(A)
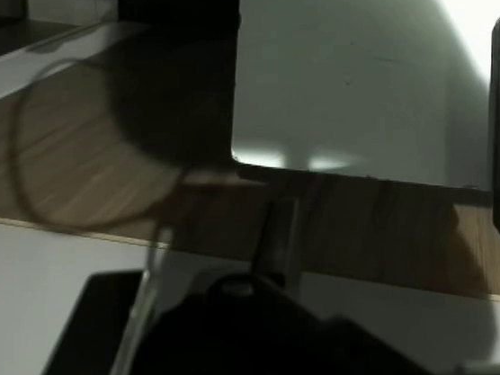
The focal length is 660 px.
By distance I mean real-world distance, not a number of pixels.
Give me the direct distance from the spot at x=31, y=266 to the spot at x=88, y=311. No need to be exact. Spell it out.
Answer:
five hundred forty-eight millimetres
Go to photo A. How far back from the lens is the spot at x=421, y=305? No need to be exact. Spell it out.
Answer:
five hundred seventy-five millimetres
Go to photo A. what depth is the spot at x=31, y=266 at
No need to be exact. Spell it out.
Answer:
six hundred thirty-three millimetres
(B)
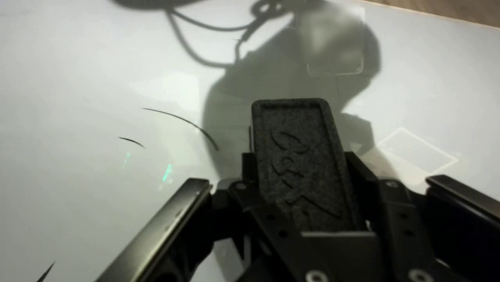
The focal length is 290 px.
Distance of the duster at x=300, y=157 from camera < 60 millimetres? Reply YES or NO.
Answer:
NO
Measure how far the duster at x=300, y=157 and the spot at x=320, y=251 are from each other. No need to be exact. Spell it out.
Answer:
seventy-three millimetres
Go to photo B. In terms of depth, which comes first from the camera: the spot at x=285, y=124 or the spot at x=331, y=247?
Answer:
the spot at x=331, y=247
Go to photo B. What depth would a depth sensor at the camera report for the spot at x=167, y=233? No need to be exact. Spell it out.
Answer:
ninety-three millimetres
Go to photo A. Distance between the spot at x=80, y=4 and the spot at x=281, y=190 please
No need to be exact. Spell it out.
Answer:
nine hundred ninety-five millimetres
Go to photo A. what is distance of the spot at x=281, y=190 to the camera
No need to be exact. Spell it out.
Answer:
seven hundred seventy-nine millimetres
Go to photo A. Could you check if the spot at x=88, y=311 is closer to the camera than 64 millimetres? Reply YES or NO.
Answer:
NO
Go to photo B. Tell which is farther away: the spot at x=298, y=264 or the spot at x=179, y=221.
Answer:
the spot at x=179, y=221
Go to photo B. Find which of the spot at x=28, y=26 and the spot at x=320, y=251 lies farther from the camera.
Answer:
the spot at x=28, y=26
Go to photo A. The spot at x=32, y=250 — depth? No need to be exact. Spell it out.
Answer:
six hundred fifty-nine millimetres
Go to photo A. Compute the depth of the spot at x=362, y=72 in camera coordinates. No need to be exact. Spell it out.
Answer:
three hundred eighty-four millimetres
